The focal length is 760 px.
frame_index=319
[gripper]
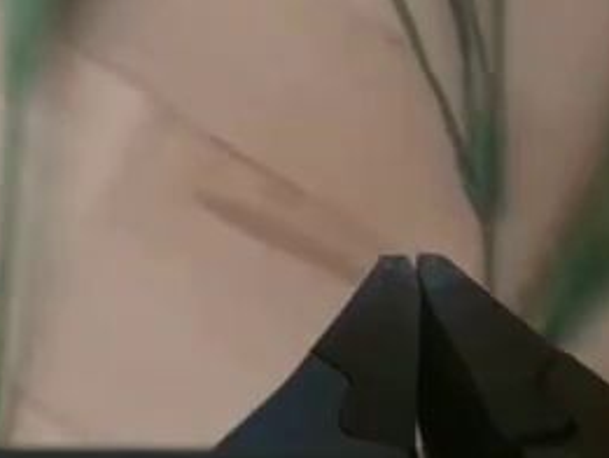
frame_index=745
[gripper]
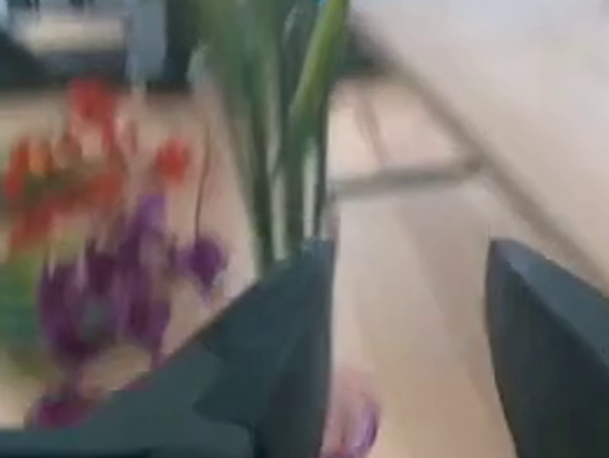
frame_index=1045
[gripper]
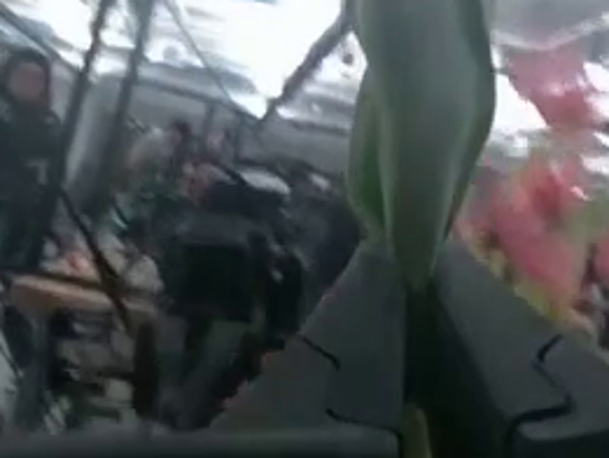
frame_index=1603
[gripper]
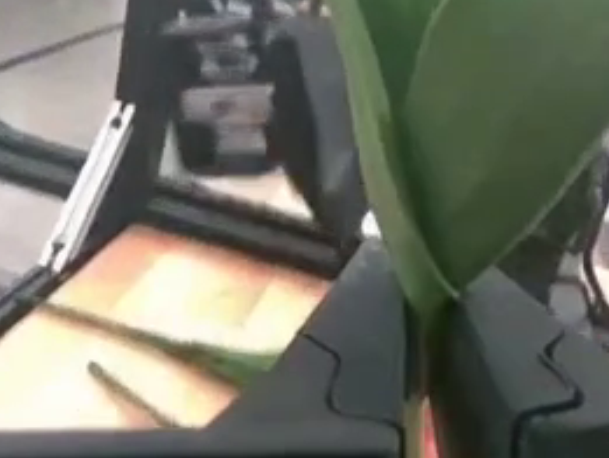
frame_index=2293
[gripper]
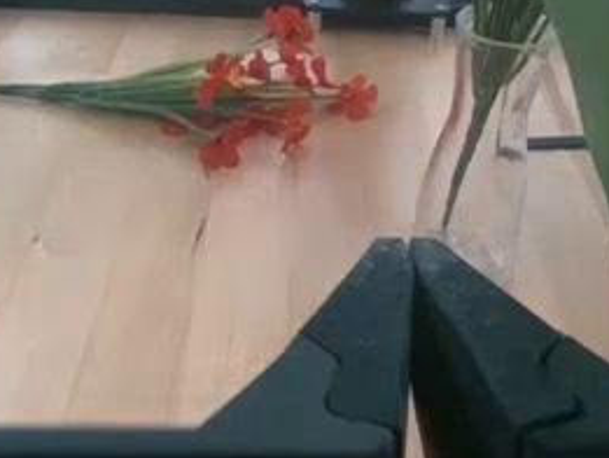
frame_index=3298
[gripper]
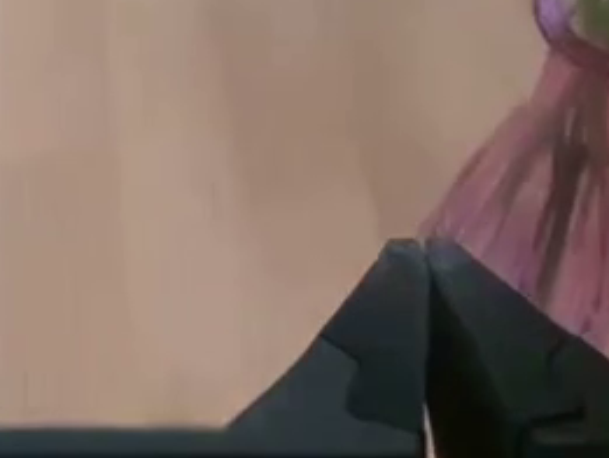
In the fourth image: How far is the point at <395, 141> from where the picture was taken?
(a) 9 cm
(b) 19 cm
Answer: (a) 9 cm
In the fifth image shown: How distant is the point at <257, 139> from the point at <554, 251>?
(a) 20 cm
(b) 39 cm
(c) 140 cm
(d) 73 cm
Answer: (a) 20 cm
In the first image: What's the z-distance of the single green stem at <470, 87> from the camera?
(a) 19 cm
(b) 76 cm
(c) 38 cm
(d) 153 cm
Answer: (a) 19 cm
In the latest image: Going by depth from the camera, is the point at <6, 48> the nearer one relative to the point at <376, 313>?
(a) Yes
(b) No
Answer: (b) No
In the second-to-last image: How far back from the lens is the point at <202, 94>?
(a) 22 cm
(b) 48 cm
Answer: (b) 48 cm
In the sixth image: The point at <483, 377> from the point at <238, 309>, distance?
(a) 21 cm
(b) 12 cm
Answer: (a) 21 cm
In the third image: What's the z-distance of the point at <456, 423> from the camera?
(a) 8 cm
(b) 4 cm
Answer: (a) 8 cm
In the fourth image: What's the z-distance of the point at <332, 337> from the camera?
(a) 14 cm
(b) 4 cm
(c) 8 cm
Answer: (c) 8 cm
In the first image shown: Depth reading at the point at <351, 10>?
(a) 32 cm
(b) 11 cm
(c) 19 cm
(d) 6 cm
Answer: (c) 19 cm
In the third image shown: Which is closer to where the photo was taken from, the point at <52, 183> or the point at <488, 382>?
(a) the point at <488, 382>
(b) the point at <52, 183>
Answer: (a) the point at <488, 382>
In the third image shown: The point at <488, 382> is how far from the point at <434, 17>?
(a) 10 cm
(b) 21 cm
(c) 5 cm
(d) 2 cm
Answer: (c) 5 cm
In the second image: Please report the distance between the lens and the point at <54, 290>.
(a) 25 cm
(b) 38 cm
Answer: (b) 38 cm
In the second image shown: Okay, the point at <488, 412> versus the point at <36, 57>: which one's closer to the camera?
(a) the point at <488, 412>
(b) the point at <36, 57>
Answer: (a) the point at <488, 412>
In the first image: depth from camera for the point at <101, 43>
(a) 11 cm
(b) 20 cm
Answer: (b) 20 cm
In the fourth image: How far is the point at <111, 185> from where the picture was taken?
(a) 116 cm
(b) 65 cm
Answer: (b) 65 cm
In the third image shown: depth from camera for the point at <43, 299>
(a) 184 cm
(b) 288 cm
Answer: (a) 184 cm
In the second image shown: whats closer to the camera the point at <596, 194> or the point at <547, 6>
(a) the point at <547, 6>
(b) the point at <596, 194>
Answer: (b) the point at <596, 194>
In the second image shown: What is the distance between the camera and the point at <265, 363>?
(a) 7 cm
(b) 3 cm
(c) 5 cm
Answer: (a) 7 cm
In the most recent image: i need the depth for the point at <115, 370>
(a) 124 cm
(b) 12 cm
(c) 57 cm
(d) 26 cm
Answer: (d) 26 cm
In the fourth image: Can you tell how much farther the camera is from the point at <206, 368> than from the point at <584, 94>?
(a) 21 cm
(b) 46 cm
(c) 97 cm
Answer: (b) 46 cm
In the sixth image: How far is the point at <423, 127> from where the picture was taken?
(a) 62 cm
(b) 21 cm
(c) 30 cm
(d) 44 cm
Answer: (c) 30 cm
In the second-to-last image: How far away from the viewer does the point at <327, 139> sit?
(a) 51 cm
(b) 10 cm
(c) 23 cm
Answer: (a) 51 cm
